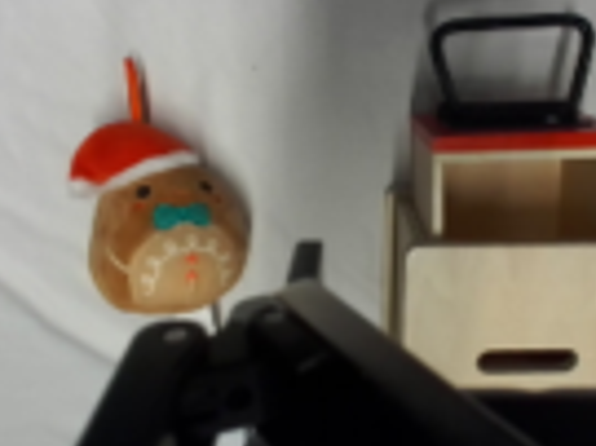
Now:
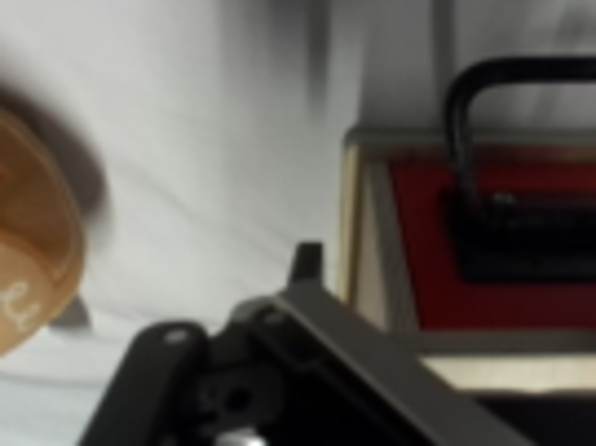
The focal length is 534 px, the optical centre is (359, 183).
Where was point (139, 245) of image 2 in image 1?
[262, 267]
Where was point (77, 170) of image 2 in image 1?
[237, 216]
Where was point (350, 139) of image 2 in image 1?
[389, 192]
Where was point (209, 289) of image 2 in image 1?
hidden
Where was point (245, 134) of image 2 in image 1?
[331, 192]
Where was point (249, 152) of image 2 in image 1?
[332, 203]
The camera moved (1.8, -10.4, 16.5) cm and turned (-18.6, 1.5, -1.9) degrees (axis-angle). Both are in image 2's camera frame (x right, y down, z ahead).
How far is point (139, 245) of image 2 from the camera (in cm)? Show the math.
Same point in image 1: (262, 267)
Lens distortion: small
Corrected for the turn = (262, 267) rotated by (18.6, -1.5, 1.9) degrees = (247, 89)
Parallax in y = 89 - 245 = -156 px
Pixels from centre = 89 - 183 = -94 px
Depth = (focal length × move down - pixels from centre × move ahead) / parallax = (534 × (-10.4) - (-94) × 16.5) / (-156) = (-5553.6 - (-1551)) / (-156) = -4002.6 / (-156) = 25.7 cm
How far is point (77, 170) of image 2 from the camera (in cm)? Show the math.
Same point in image 1: (237, 216)
Lens distortion: small
Corrected for the turn = (237, 216) rotated by (18.6, -1.5, 1.9) degrees = (219, 34)
Parallax in x = 219 - 77 = 142 px
Pixels from centre = 219 - 359 = -140 px
Depth = (focal length × move right - pixels from centre × move ahead) / parallax = (534 × 1.8 - (-140) × 16.5) / 142 = (961.2 - (-2310)) / 142 = 3271.2 / 142 = 23.0 cm
